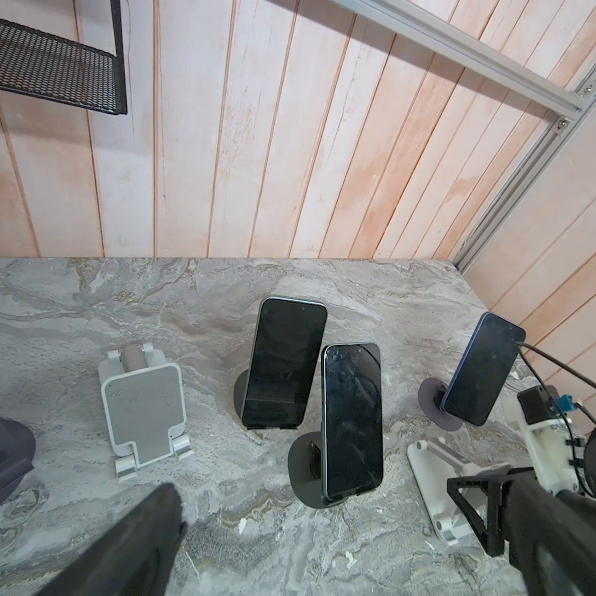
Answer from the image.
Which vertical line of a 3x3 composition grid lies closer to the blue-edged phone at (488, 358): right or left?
right
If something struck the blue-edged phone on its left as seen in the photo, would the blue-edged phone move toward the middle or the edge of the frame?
the edge
